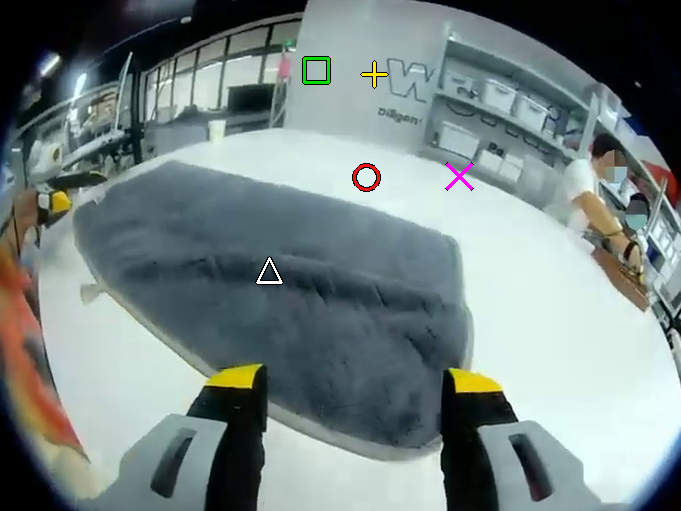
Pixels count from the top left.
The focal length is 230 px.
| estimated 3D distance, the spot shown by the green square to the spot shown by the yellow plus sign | 70 cm |
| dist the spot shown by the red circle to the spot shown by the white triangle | 39 cm |
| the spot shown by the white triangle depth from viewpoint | 21 cm |
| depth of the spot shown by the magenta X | 81 cm |
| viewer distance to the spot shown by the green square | 215 cm |
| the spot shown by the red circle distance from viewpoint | 52 cm |
